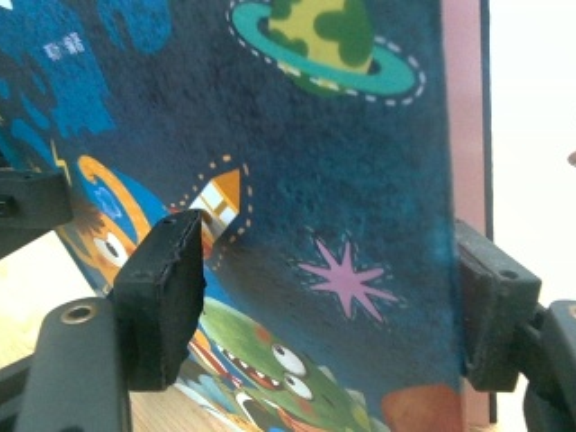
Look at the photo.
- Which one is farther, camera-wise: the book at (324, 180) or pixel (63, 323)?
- the book at (324, 180)
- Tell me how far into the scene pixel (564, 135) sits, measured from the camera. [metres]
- about 0.389 metres
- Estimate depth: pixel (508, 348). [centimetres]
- about 7.5 centimetres
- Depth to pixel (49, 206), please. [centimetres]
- about 15.7 centimetres
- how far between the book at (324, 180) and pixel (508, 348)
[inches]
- about 1.9 inches
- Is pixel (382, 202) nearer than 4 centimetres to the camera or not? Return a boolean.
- false
